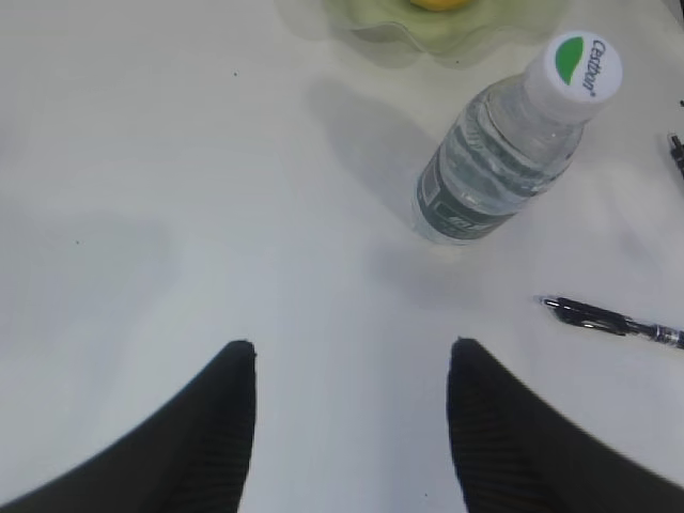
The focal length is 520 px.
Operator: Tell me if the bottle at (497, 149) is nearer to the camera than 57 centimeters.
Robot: yes
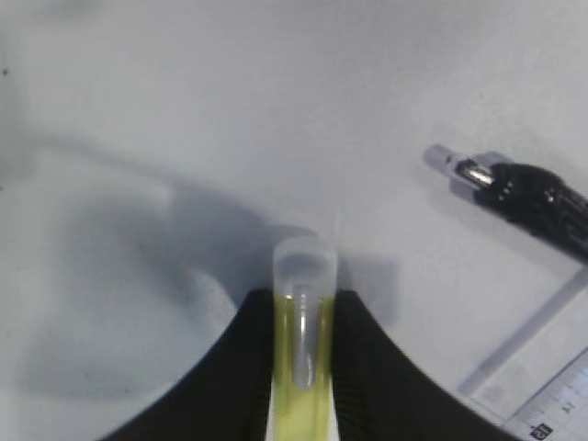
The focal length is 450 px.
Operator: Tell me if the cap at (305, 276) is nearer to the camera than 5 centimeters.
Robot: no
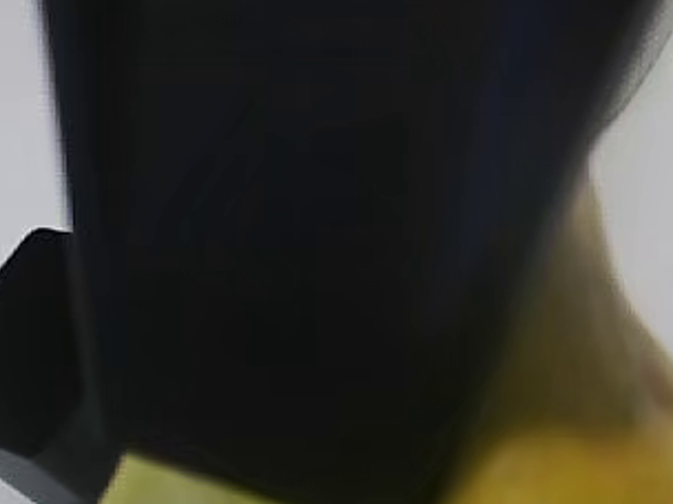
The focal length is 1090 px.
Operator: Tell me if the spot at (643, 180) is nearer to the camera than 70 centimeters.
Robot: yes
